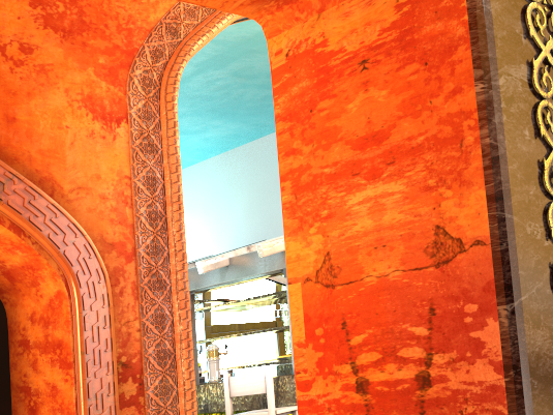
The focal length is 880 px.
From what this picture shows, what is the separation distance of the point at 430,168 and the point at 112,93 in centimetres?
314

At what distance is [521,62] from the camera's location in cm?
285

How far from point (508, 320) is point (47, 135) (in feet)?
11.3

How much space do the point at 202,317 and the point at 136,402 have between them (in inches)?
293

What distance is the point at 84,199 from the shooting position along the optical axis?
17.9ft

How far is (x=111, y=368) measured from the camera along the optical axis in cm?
529

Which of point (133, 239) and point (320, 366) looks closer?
point (320, 366)

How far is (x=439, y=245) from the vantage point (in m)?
2.87

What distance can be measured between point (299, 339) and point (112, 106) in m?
2.65

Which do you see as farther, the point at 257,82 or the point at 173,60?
the point at 257,82

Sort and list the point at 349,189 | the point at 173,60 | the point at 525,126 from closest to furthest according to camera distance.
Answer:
1. the point at 525,126
2. the point at 349,189
3. the point at 173,60

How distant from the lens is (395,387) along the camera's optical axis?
9.86ft

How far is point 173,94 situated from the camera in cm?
579

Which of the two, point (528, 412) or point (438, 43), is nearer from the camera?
point (528, 412)

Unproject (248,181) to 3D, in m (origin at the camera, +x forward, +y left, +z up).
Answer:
(12.72, 0.36, 0.35)

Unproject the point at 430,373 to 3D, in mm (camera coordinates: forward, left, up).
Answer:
(2872, -504, -547)

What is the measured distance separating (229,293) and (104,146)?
7.47 m

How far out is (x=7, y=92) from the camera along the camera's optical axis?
17.5 feet

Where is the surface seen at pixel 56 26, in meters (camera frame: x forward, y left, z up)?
(5.55, 1.20, 1.01)

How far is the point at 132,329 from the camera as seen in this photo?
17.9ft

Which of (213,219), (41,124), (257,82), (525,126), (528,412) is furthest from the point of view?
(213,219)

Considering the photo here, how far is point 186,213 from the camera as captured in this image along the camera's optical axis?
14.0m

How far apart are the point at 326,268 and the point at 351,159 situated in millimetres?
418
